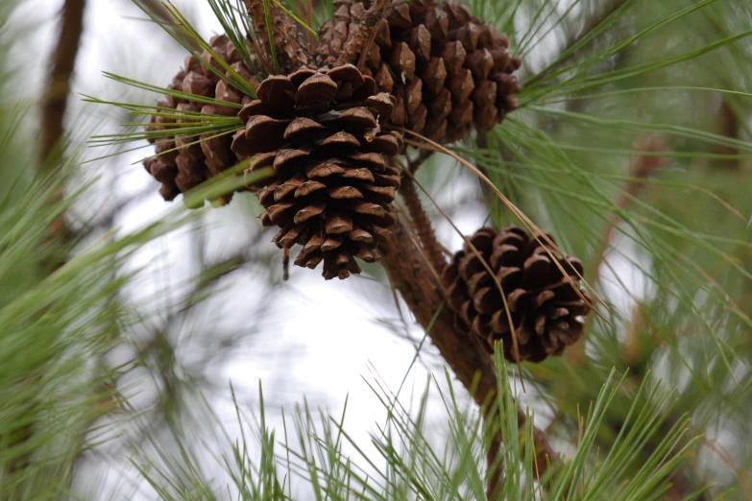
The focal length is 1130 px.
* **width (the small pine cone @ (325, 164)):** 0.068 m
* **the small pine cone @ (325, 164) distance from viewpoint:** 0.501 m
